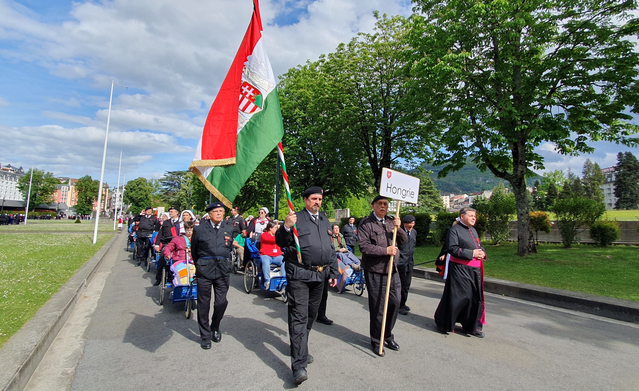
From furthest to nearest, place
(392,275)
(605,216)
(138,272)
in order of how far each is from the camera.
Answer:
1. (605,216)
2. (138,272)
3. (392,275)

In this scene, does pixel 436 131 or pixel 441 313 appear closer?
pixel 441 313

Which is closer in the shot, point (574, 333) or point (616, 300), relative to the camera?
point (574, 333)

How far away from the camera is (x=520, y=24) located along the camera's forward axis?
11.3 meters

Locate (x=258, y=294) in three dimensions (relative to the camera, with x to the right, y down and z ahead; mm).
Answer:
(-1460, 2377, 8609)

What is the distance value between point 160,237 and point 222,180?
6118 millimetres

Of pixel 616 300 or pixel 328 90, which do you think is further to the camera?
pixel 328 90

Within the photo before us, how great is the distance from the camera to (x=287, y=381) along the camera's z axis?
383cm

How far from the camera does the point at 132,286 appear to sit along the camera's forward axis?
948 centimetres

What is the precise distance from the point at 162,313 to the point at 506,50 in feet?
44.0

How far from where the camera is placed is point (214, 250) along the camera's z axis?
5254 millimetres

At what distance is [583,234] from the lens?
1902 cm

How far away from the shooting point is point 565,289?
7934 mm

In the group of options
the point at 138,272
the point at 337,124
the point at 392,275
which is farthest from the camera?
the point at 337,124

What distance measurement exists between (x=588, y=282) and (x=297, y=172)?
65.2ft

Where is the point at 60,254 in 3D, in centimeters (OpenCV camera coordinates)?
(-995, 226, 1370)

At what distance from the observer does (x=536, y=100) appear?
40.4 ft

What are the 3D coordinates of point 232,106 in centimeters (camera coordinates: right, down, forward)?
(-140, -142, 572)

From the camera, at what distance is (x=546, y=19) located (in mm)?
12141

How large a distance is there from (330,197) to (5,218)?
4938cm

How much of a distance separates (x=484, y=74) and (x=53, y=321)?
1436 cm

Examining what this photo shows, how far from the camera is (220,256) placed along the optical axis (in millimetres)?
5301

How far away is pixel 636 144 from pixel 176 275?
14429 mm
